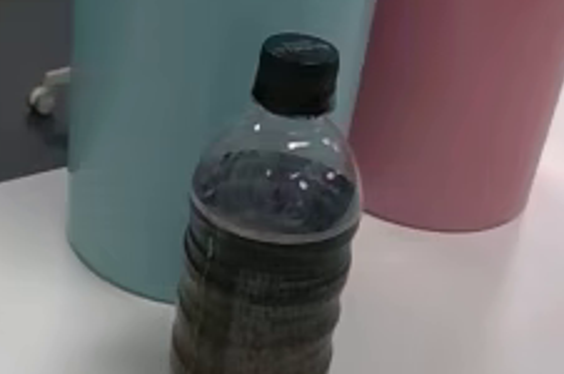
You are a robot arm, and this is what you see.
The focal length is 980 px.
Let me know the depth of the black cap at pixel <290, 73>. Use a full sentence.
In camera coordinates, the black cap at pixel <290, 73> has a depth of 35.7 centimeters.
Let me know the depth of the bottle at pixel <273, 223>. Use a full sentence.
In camera coordinates, the bottle at pixel <273, 223> has a depth of 36.2 centimeters.
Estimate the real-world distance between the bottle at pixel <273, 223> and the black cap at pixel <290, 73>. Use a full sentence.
The distance from the bottle at pixel <273, 223> to the black cap at pixel <290, 73> is 5.6 centimeters.
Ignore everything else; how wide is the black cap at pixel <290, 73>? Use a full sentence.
From the image, the width of the black cap at pixel <290, 73> is estimated at 2.9 centimeters.
